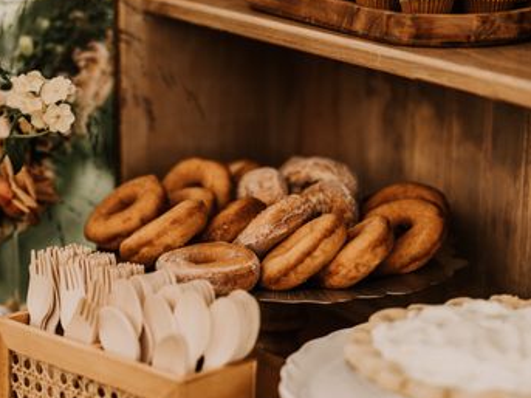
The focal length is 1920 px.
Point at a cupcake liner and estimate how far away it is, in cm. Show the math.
Location: (428, 3)
Edges: (401, 3), (454, 2)
Apparent size = √((454 - 401)² + (3 - 2)²) = 53 px
Physical size ≈ 5.3 cm
Depth = focal length × physical size / apparent size = 1920 × 5.3 / 53 = 192.0 cm
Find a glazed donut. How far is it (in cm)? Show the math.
Location: (214, 265)
Edges: (158, 259), (257, 270)
Apparent size = √((257 - 158)² + (270 - 259)²) = 100 px
Physical size ≈ 10.3 cm
Depth = focal length × physical size / apparent size = 1920 × 10.3 / 100 = 197.8 cm
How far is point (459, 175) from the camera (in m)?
2.26
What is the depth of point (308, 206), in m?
2.08
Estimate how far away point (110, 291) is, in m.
1.86
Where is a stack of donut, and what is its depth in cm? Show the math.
Location: (268, 225)
Edges: (89, 219), (445, 228)
Apparent size = √((445 - 89)² + (228 - 219)²) = 356 px
Physical size ≈ 38.6 cm
Depth = focal length × physical size / apparent size = 1920 × 38.6 / 356 = 208.2 cm
